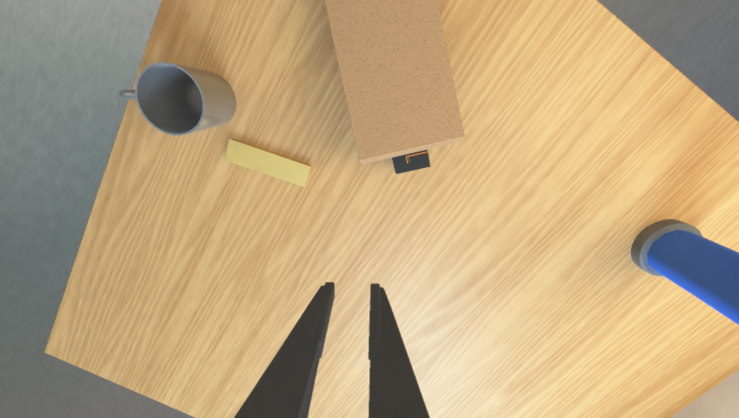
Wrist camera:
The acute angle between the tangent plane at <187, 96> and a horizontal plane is 0°.
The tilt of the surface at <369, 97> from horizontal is 17°.
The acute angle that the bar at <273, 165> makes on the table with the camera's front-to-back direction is 75°.
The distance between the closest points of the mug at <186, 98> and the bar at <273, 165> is 2 centimetres.
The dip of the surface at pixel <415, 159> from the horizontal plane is 0°.
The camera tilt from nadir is 20°.
